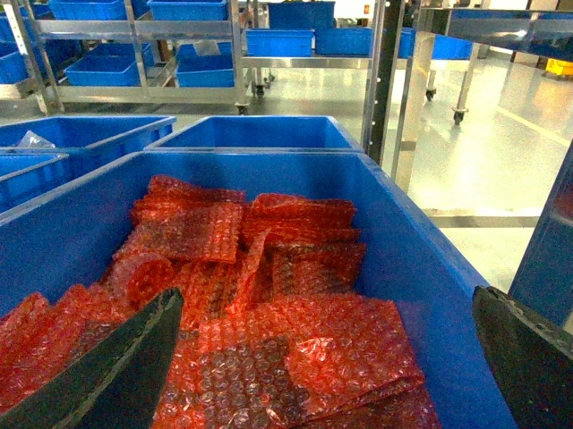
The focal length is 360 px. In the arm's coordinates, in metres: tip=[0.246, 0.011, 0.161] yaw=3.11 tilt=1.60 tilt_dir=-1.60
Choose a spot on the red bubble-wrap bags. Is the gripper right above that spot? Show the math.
Red bubble-wrap bags: pixel (251, 294)
Where the gripper would land: below the picture
Error right in the picture ≈ -0.050 m
Error up in the picture ≈ 0.180 m
Picture right, in the arm's axes = (cos(yaw), sin(yaw)) = (cos(3.11), sin(3.11)) = (-1.000, 0.032)
Picture up, in the arm's axes = (-sin(yaw), cos(yaw)) = (-0.032, -1.000)
Move = error right × picture right + error up × picture up = -0.050 × (-1.000, 0.032) + 0.180 × (-0.032, -1.000) = (0.044, -0.182) m
New position = tip + move = (0.246, 0.011) + (0.044, -0.182) = (0.290, -0.171) m
Length of the move = √(0.044² + (-0.182)²) = 0.187 m
Lined up (within 0.02 m)? 0.187 ≥ 0.02, so no
